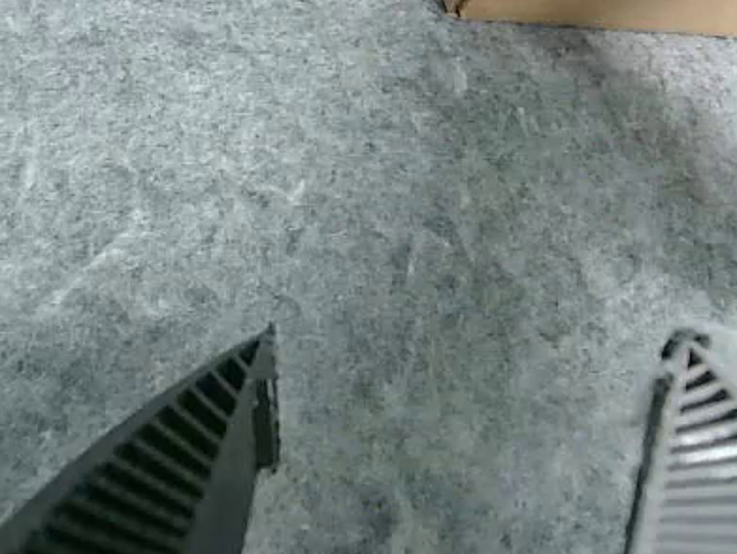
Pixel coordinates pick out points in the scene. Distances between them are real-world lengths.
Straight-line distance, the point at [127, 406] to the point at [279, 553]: 0.044 metres.
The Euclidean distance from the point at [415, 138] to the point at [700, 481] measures 0.162 metres.
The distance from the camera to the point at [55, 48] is 0.212 metres.
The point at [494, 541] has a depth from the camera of 0.198 metres.
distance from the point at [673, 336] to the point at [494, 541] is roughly 0.086 metres
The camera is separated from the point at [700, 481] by 0.096 metres.
